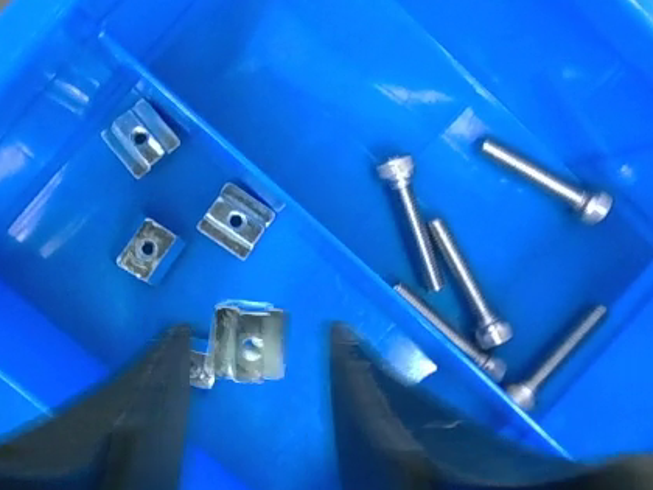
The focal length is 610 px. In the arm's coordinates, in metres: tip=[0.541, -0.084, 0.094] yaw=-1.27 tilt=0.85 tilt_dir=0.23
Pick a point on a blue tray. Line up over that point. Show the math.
Blue tray: pixel (324, 31)
Spot straight below the gripper: (257, 337)
Offset right in the image: about 0.027 m
Offset up in the image: about 0.095 m
Image right, in the arm's axes = (cos(yaw), sin(yaw)) = (cos(-1.27), sin(-1.27)) = (0.296, -0.955)
Image up, in the arm's axes = (-sin(yaw), cos(yaw)) = (0.955, 0.296)
Move = offset right * image right + offset up * image up = 0.027 * (0.296, -0.955) + 0.095 * (0.955, 0.296) = (0.099, 0.002) m
New position = tip + move = (0.541, -0.084) + (0.099, 0.002) = (0.640, -0.082) m
Length of the move = sqrt(0.099^2 + 0.002^2) = 0.099 m
Lined up before the move (within 0.02 m)? 0.099 >= 0.02, so no
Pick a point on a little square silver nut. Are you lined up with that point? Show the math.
Little square silver nut: pixel (150, 243)
Spot straight below the gripper: (257, 337)
Offset right in the image: about -0.032 m
Offset up in the image: about 0.024 m
Image right, in the arm's axes = (cos(yaw), sin(yaw)) = (cos(-1.27), sin(-1.27)) = (0.296, -0.955)
Image up, in the arm's axes = (-sin(yaw), cos(yaw)) = (0.955, 0.296)
Move = offset right * image right + offset up * image up = -0.032 * (0.296, -0.955) + 0.024 * (0.955, 0.296) = (0.013, 0.038) m
New position = tip + move = (0.541, -0.084) + (0.013, 0.038) = (0.554, -0.046) m
Length of the move = sqrt(0.013^2 + 0.038^2) = 0.040 m
Lined up (within 0.02 m)? 0.040 >= 0.02, so no
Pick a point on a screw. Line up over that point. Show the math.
Screw: pixel (593, 204)
Spot straight below the gripper: (257, 337)
Offset right in the image: about 0.117 m
Offset up in the image: about 0.035 m
Image right, in the arm's axes = (cos(yaw), sin(yaw)) = (cos(-1.27), sin(-1.27)) = (0.296, -0.955)
Image up, in the arm's axes = (-sin(yaw), cos(yaw)) = (0.955, 0.296)
Move = offset right * image right + offset up * image up = 0.117 * (0.296, -0.955) + 0.035 * (0.955, 0.296) = (0.068, -0.101) m
New position = tip + move = (0.541, -0.084) + (0.068, -0.101) = (0.609, -0.185) m
Length of the move = sqrt(0.068^2 + (-0.101)^2) = 0.122 m
Lined up before the move (within 0.02 m)? 0.122 >= 0.02, so no
